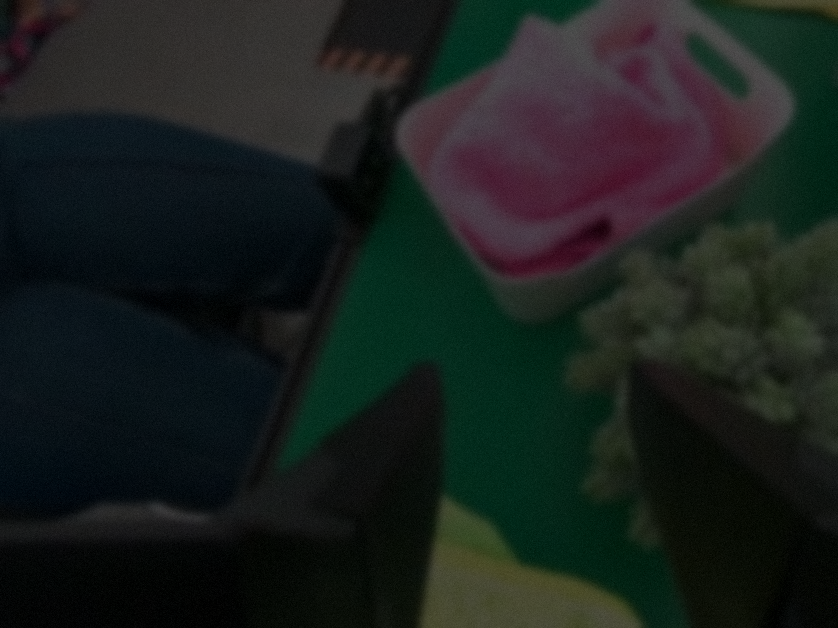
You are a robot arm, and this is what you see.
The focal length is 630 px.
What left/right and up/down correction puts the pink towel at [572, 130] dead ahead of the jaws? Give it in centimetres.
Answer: right by 4.0 and up by 2.0
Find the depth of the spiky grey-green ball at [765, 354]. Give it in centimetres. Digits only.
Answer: 22.9
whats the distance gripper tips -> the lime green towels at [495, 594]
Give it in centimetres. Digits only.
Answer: 10.4
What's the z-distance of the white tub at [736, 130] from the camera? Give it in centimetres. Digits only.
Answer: 37.4
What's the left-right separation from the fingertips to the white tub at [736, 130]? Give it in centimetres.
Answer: right by 14.6
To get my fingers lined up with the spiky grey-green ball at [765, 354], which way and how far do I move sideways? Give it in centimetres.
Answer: right by 9.6
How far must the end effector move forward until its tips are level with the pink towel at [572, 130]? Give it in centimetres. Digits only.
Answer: 23.8
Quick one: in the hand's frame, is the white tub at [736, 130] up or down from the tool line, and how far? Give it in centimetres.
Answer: up by 1.5
